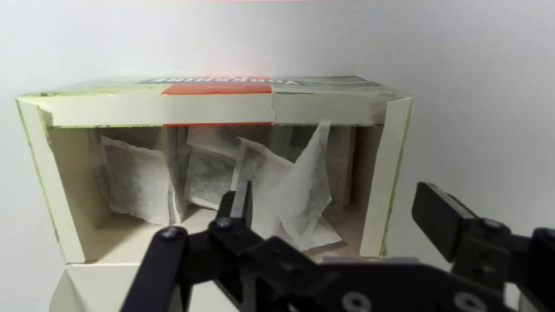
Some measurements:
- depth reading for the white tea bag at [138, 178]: 10.4 in
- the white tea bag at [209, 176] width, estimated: 1.6 in
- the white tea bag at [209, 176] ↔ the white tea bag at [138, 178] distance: 2.3 in
